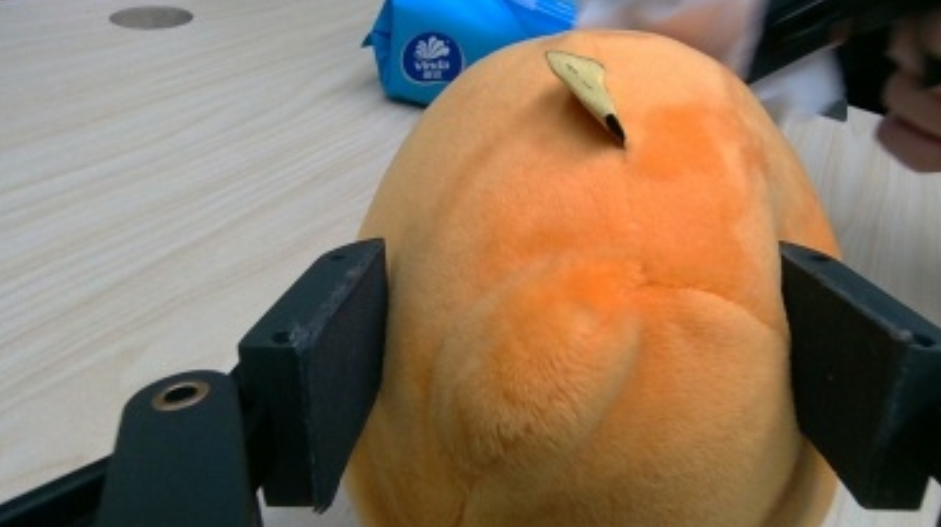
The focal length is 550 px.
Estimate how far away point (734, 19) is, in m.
0.130
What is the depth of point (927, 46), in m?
0.152
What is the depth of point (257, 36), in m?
0.375
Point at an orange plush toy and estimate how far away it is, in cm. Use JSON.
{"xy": [582, 421], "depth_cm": 6.6}
